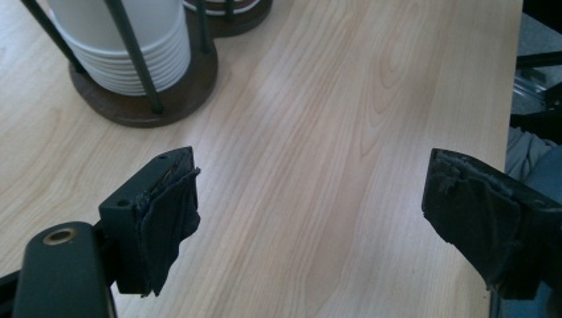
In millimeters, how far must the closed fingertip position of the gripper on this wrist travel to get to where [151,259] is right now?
62

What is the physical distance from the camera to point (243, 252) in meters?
0.20

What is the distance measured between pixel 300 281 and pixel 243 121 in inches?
4.96

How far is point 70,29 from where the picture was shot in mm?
159

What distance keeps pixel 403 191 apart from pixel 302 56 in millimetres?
146

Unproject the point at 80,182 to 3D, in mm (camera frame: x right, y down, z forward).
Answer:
(-136, 16, 193)

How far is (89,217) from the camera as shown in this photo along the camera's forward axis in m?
0.19

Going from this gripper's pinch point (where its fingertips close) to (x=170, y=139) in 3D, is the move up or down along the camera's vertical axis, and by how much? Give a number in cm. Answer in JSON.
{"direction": "up", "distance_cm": 2.2}

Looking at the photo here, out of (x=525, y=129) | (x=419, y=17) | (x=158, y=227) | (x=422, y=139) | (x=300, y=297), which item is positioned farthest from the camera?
(x=525, y=129)

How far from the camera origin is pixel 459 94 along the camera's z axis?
10.94 inches

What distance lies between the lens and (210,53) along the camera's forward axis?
0.23 meters

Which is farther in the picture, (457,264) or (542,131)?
(542,131)

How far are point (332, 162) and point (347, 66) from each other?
0.319 feet

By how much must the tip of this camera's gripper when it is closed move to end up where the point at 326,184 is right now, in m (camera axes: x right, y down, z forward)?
(0.026, 0.012, 0.109)

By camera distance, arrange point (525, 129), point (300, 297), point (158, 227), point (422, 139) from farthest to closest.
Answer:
1. point (525, 129)
2. point (422, 139)
3. point (300, 297)
4. point (158, 227)

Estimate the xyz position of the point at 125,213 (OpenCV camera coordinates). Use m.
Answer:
(-0.034, 0.012, 0.063)

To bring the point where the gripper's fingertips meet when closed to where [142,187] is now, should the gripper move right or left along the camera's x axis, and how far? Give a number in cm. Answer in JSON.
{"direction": "left", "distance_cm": 4.4}

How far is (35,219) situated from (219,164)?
0.12 metres

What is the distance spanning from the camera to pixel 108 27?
15.2 centimetres

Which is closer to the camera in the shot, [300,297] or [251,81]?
[300,297]

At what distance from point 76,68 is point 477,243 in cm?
25.0

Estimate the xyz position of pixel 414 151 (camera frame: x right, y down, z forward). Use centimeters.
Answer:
(11.4, -0.6, 24.7)

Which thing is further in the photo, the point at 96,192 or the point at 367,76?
the point at 367,76

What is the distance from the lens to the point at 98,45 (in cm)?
16.2

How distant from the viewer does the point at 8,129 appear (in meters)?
0.20

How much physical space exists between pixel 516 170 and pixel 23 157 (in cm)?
40.9

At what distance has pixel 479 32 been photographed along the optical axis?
314 millimetres
